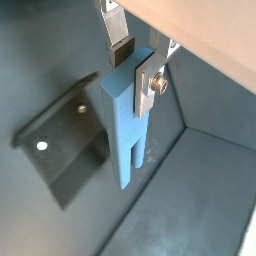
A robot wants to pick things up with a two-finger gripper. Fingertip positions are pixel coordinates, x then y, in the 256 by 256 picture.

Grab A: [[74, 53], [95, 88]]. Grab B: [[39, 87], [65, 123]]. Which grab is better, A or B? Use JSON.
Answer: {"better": "B", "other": "off_balance"}

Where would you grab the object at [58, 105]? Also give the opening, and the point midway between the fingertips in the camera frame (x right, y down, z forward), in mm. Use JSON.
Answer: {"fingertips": [[47, 94], [59, 117]], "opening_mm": 30, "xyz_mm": [-103, -24, 224]}

